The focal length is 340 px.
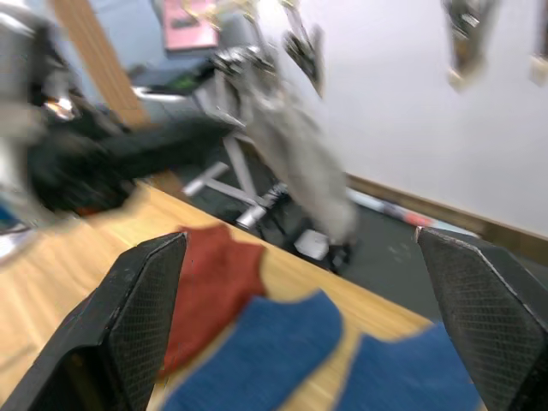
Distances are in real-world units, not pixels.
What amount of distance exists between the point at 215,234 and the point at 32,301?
0.801ft

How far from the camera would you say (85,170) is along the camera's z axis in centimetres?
16.9

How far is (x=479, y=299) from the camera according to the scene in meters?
0.074

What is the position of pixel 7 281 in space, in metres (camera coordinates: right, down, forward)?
(-0.371, 0.109, 0.458)

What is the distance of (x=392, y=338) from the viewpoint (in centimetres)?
27.4

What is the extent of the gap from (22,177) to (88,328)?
14.6cm

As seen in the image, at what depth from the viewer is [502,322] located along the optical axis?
0.218ft

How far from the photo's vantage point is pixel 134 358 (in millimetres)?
67

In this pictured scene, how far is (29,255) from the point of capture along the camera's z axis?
49.1 cm

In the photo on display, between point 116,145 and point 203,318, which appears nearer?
point 116,145

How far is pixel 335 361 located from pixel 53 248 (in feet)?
1.447

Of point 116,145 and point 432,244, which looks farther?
point 116,145

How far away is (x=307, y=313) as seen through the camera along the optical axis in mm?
303

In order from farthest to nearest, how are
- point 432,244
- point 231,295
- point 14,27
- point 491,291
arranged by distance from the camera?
point 231,295, point 14,27, point 432,244, point 491,291

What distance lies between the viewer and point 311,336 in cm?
28.7

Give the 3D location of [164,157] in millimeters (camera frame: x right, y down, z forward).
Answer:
(-57, -24, 173)

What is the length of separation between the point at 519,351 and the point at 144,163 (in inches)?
6.51

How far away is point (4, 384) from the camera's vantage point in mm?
335

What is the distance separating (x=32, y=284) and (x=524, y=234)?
1.155 meters

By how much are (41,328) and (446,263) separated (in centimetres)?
44.6

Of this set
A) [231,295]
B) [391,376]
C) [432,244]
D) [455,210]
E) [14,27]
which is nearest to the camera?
[432,244]

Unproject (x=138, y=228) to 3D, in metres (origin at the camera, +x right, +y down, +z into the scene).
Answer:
(-0.196, 0.036, 0.479)
